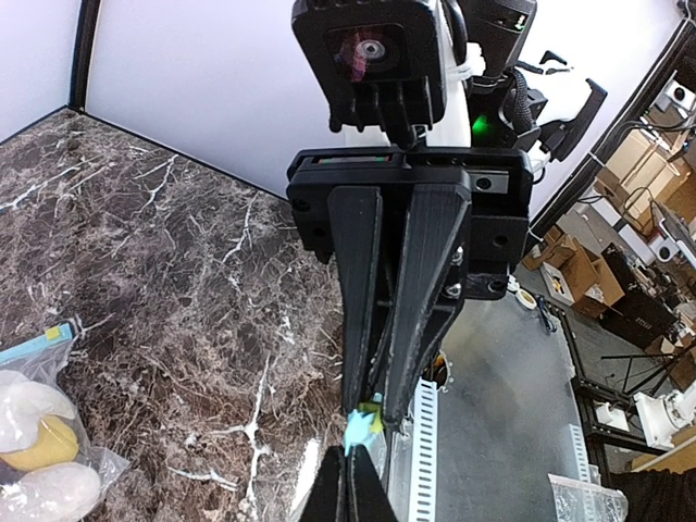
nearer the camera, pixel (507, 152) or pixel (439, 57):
pixel (439, 57)
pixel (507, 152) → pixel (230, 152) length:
65 cm
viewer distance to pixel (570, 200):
63 cm
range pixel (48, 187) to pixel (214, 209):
28 cm
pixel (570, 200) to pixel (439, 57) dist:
70 cm
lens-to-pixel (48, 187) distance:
44 cm
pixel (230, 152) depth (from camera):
69 cm
